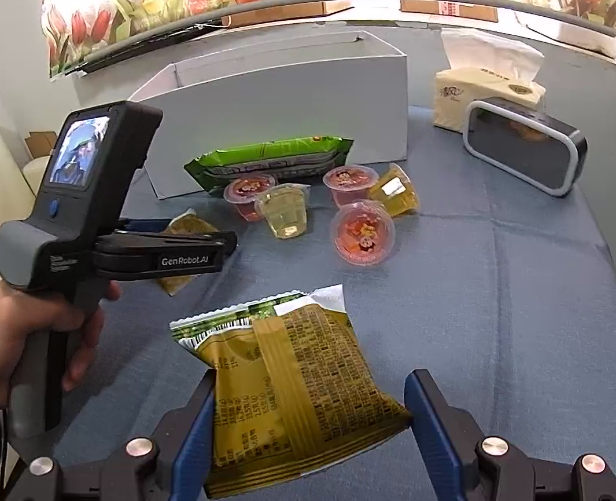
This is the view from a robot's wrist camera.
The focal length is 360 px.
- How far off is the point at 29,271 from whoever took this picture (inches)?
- Maybe 5.1 in.
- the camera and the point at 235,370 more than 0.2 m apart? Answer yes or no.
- no
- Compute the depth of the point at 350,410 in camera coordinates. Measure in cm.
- Around 9.6 cm.
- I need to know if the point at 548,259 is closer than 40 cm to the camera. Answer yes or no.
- yes
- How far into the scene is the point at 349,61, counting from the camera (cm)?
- Roughly 30.0 cm from the viewpoint.
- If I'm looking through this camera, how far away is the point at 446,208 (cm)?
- It's roughly 30.3 cm from the lens.
